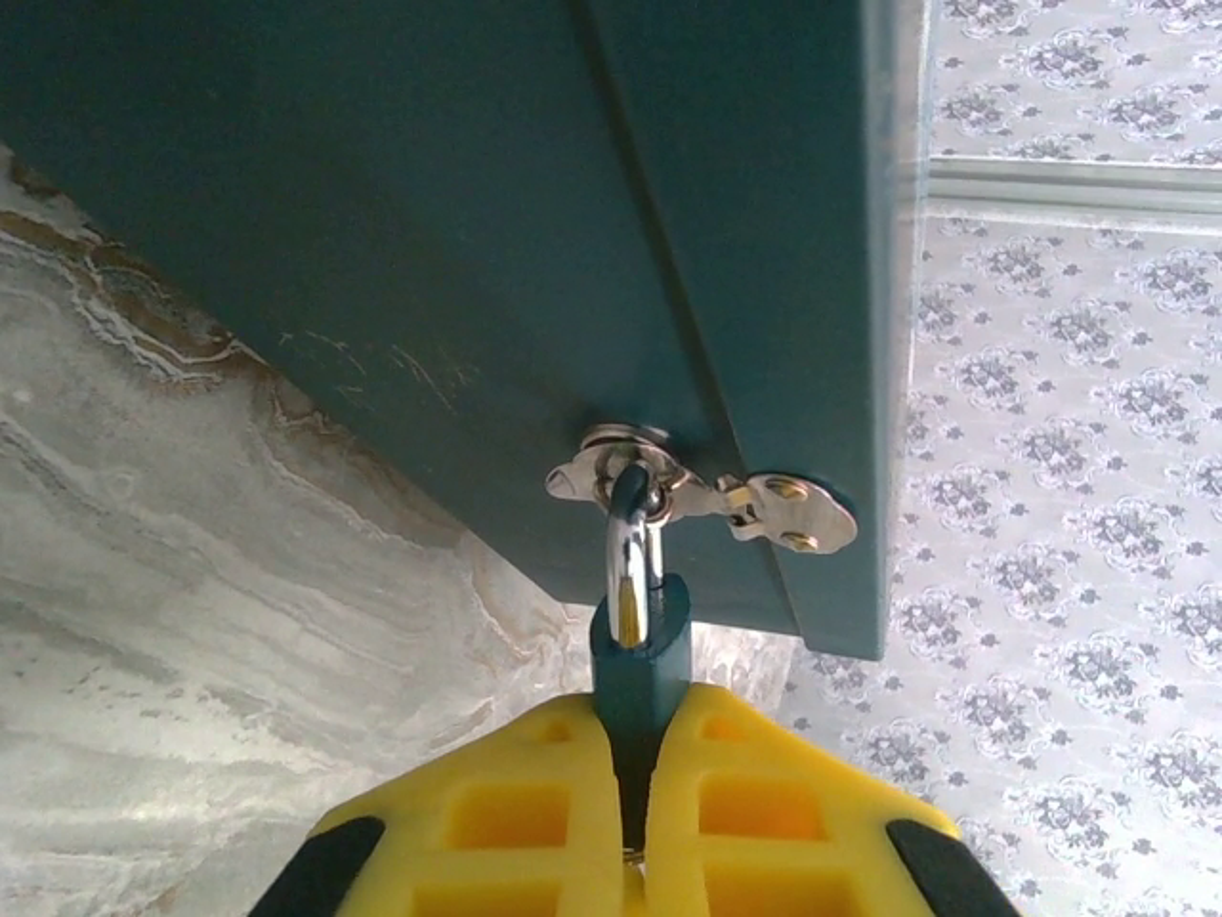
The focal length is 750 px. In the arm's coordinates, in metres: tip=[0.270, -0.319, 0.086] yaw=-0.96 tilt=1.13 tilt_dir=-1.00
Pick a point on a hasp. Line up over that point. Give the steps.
Hasp: at (697, 488)
Where the gripper would land: (234, 591)
Gap right in the image ≈ 0.013 m
Gap up in the image ≈ 0.030 m
Image right, in the arm's axes = (cos(yaw), sin(yaw)) = (cos(-0.96), sin(-0.96)) = (0.574, -0.819)
Image up, in the arm's axes = (-sin(yaw), cos(yaw)) = (0.819, 0.574)
Move = gap right · image right + gap up · image up = 0.013 · (0.574, -0.819) + 0.030 · (0.819, 0.574) = (0.032, 0.007) m
New position = tip + move = (0.270, -0.319) + (0.032, 0.007) = (0.302, -0.312) m
Distance to move = √(0.032² + 0.007²) = 0.033 m
Lined up before the move (within 0.02 m)? 0.033 ≥ 0.02, so no
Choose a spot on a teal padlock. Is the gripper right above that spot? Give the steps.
Teal padlock: at (640, 650)
Where the gripper would land: (234, 591)
Gap right in the image ≈ -0.004 m
Gap up in the image ≈ 0.019 m, ignoring height (the point only appears below the landing spot because of the viewpoint)
Image right, in the arm's axes = (cos(yaw), sin(yaw)) = (cos(-0.96), sin(-0.96)) = (0.574, -0.819)
Image up, in the arm's axes = (-sin(yaw), cos(yaw)) = (0.819, 0.574)
Move = gap right · image right + gap up · image up = -0.004 · (0.574, -0.819) + 0.019 · (0.819, 0.574) = (0.013, 0.014) m
New position = tip + move = (0.270, -0.319) + (0.013, 0.014) = (0.283, -0.305) m
Distance to move = √(0.013² + 0.014²) = 0.019 m
Lined up (within 0.02 m)? 0.019 < 0.02, so yes
